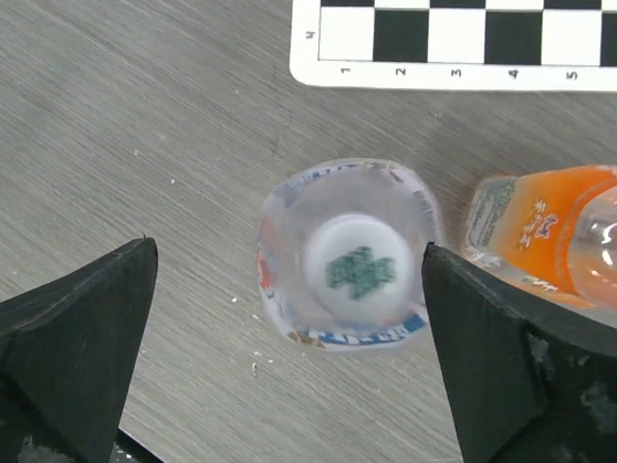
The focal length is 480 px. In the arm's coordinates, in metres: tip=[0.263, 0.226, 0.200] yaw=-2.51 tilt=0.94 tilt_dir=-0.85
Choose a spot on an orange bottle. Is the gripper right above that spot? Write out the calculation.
Orange bottle: pixel (587, 225)
Going straight down, the gripper lands at: (322, 238)
Gap right in the image ~ 0.106 m
Gap up in the image ~ 0.009 m
Image right, in the arm's axes = (cos(yaw), sin(yaw)) = (cos(-2.51), sin(-2.51)) = (-0.807, -0.590)
Image up, in the arm's axes = (-sin(yaw), cos(yaw)) = (0.590, -0.807)
Move = gap right * image right + gap up * image up = 0.106 * (-0.807, -0.590) + 0.009 * (0.590, -0.807) = (-0.080, -0.070) m
Target = tip + move = (0.263, 0.226) + (-0.080, -0.070) = (0.183, 0.156) m
Length of the move = sqrt((-0.080)**2 + (-0.070)**2) = 0.106 m
Lined up (within 0.02 m)? 0.106 >= 0.02, so no
